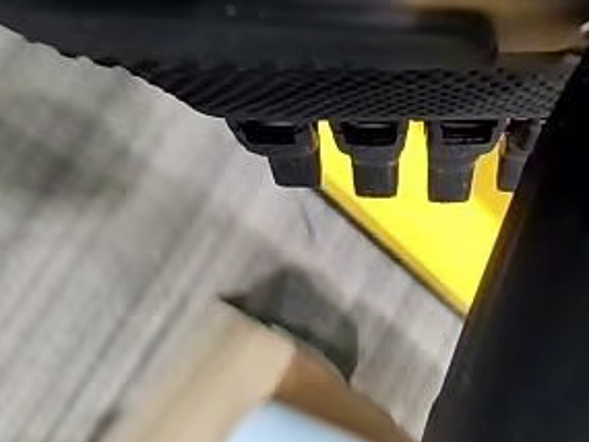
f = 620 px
The spot at pixel (153, 300) is how far from the spot at pixel (94, 234)?
A. 95 millimetres
B. 142 millimetres
A
Which is closer to the camera if you compare the spot at pixel (441, 106) and the spot at pixel (240, 430)?
A. the spot at pixel (441, 106)
B. the spot at pixel (240, 430)
A
closer to camera: the spot at pixel (542, 232) or the spot at pixel (275, 430)?
A. the spot at pixel (542, 232)
B. the spot at pixel (275, 430)
A
Let me know whether the spot at pixel (94, 234) is farther from the camera than 1000 millimetres.
A. No
B. Yes
A
ok so the spot at pixel (153, 300) and the spot at pixel (199, 5), which one is further away from the camera in this shot
A. the spot at pixel (199, 5)
B. the spot at pixel (153, 300)
B
